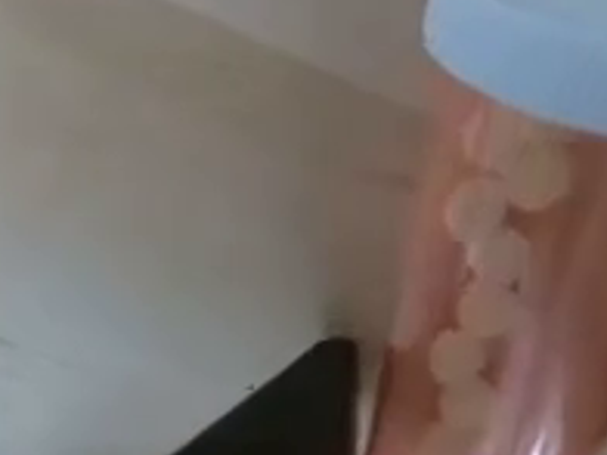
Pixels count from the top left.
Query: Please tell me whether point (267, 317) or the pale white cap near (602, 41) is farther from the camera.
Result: point (267, 317)
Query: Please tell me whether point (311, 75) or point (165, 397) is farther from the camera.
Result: point (165, 397)
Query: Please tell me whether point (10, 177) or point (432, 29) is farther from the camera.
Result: point (10, 177)
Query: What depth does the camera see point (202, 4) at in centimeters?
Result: 9.4
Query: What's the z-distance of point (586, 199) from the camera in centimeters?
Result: 8.7
